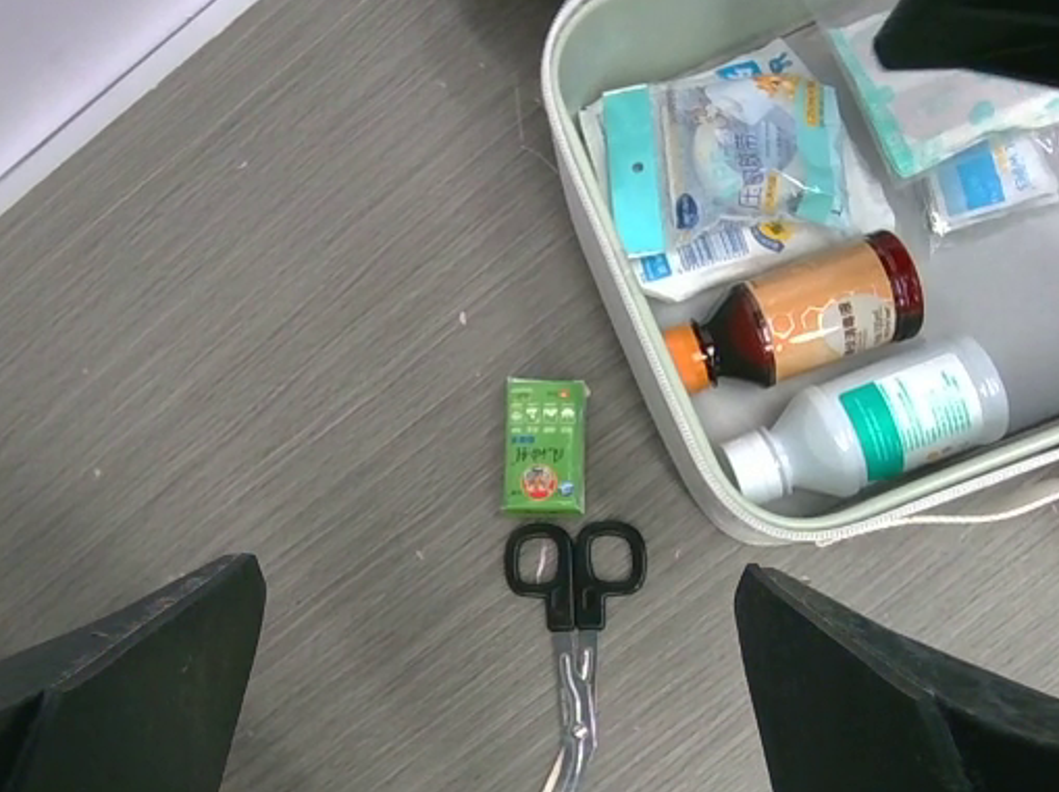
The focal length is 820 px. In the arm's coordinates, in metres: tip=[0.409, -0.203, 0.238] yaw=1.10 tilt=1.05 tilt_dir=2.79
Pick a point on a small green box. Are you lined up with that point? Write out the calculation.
Small green box: at (546, 408)
Going straight down, the gripper lands at: (593, 600)
Offset right in the image ≈ -0.019 m
Offset up in the image ≈ 0.082 m
Image right, in the arm's axes = (cos(yaw), sin(yaw)) = (cos(1.10), sin(1.10)) = (0.454, 0.891)
Image up, in the arm's axes = (-sin(yaw), cos(yaw)) = (-0.891, 0.454)
Move = offset right * image right + offset up * image up = -0.019 * (0.454, 0.891) + 0.082 * (-0.891, 0.454) = (-0.082, 0.020) m
Target = tip + move = (0.409, -0.203) + (-0.082, 0.020) = (0.327, -0.183) m
Length of the move = sqrt((-0.082)^2 + 0.020^2) = 0.084 m
Lined up (within 0.02 m)? 0.084 >= 0.02, so no
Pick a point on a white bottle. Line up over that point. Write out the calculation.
White bottle: at (912, 408)
Going straight down, the gripper lands at: (593, 600)
Offset right in the image ≈ 0.120 m
Offset up in the image ≈ 0.069 m
Image right, in the arm's axes = (cos(yaw), sin(yaw)) = (cos(1.10), sin(1.10)) = (0.454, 0.891)
Image up, in the arm's axes = (-sin(yaw), cos(yaw)) = (-0.891, 0.454)
Move = offset right * image right + offset up * image up = 0.120 * (0.454, 0.891) + 0.069 * (-0.891, 0.454) = (-0.007, 0.138) m
Target = tip + move = (0.409, -0.203) + (-0.007, 0.138) = (0.402, -0.065) m
Length of the move = sqrt((-0.007)^2 + 0.138^2) = 0.138 m
Already lined up (within 0.02 m)? 0.138 >= 0.02, so no
